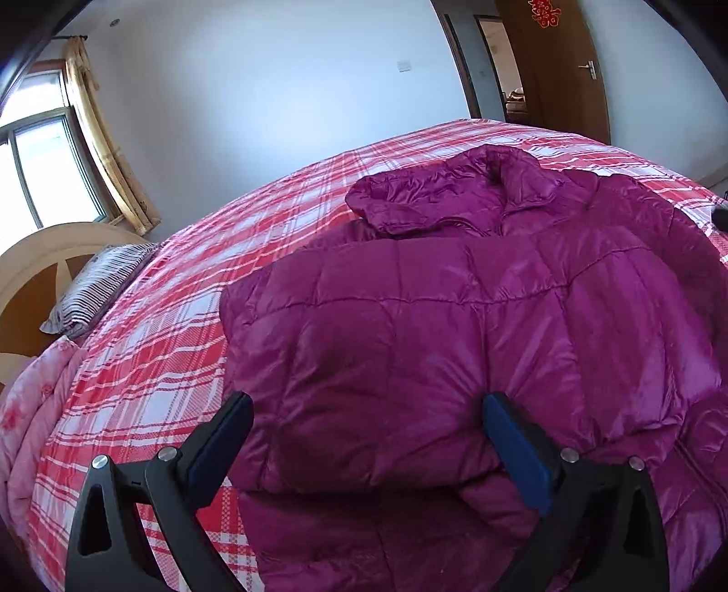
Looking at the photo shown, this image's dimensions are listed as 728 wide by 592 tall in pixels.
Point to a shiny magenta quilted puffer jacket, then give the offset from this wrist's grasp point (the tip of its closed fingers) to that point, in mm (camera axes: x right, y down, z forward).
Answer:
[455,319], offset (39, -32, -12)

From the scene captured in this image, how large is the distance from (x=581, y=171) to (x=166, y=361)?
56.6cm

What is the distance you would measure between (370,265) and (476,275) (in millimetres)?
54

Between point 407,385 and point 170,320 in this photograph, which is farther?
point 170,320

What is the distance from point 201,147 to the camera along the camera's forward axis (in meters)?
1.544

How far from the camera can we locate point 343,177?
24.06 inches

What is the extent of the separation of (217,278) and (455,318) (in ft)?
1.270

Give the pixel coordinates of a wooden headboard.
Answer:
[41, 255]

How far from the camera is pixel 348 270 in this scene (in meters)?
0.141

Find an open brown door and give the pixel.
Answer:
(560,68)

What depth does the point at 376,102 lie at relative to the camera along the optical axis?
62.89 inches

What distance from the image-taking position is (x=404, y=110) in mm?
1654

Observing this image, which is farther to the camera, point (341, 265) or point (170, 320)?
point (170, 320)

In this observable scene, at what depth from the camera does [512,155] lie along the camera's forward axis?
9.87 inches

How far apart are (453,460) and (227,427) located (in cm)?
8.4

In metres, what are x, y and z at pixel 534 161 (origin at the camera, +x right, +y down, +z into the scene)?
(0.179, -0.162, 0.226)

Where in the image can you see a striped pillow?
[96,283]

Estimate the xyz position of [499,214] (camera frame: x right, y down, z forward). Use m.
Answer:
(0.129, -0.096, 0.238)

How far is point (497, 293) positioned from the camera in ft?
0.407

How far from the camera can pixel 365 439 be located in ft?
0.327

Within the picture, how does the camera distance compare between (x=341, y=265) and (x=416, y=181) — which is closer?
(x=341, y=265)
